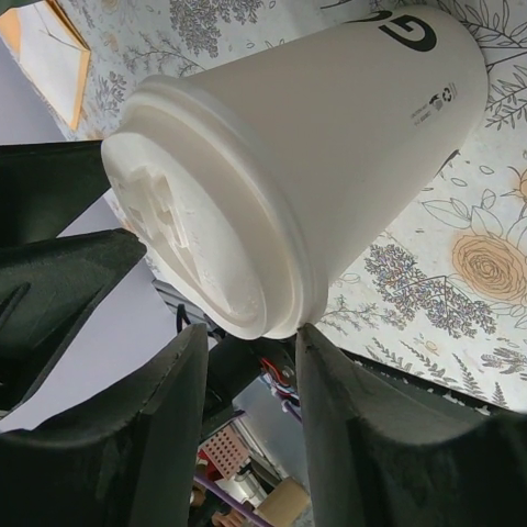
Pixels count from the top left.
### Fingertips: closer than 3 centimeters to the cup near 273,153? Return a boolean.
false

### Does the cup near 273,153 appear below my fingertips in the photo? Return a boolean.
false

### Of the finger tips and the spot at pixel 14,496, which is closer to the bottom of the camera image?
the spot at pixel 14,496

